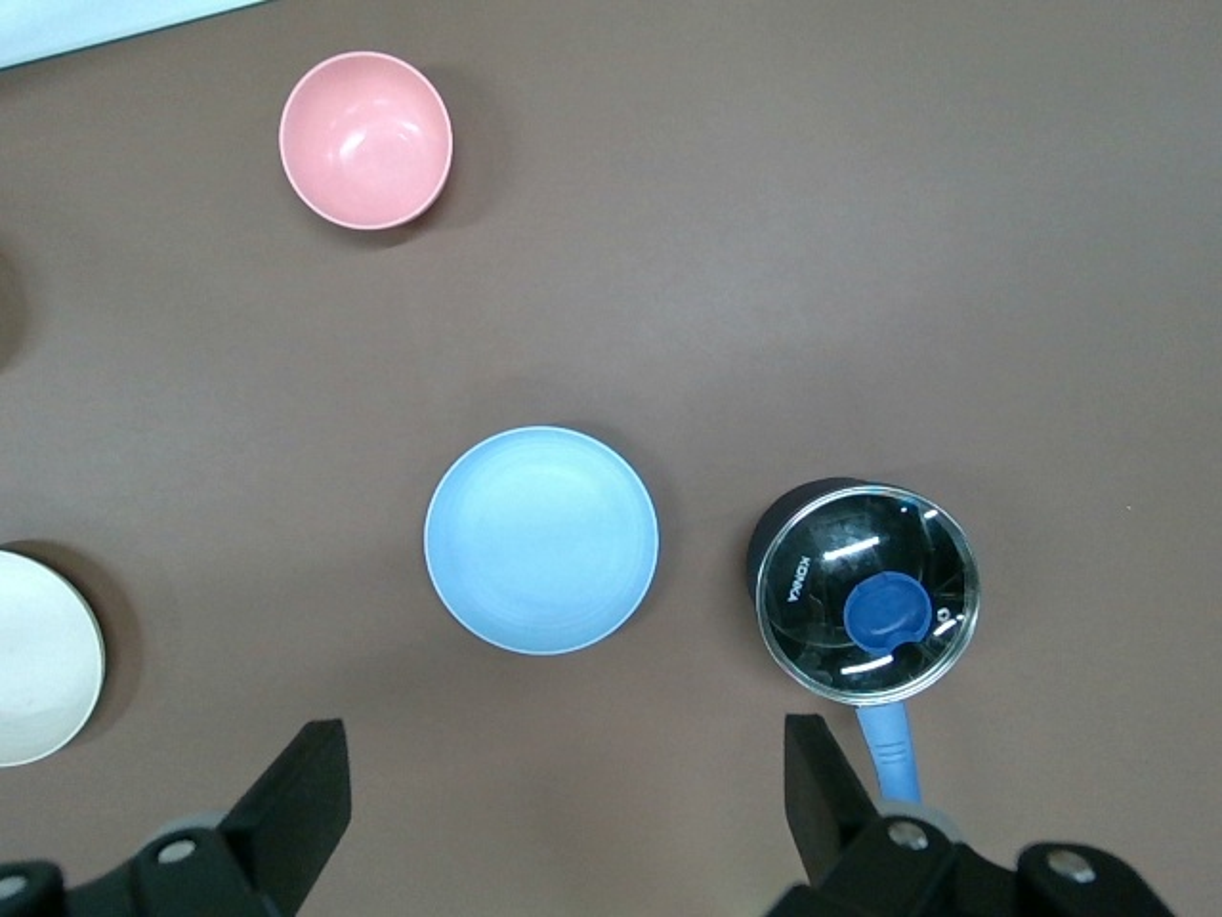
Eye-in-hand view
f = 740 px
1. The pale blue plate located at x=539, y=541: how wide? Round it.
20 centimetres
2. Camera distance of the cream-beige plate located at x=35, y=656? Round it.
64 centimetres
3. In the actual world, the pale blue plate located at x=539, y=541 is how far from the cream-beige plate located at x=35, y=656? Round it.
46 centimetres
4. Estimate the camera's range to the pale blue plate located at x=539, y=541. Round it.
65 centimetres
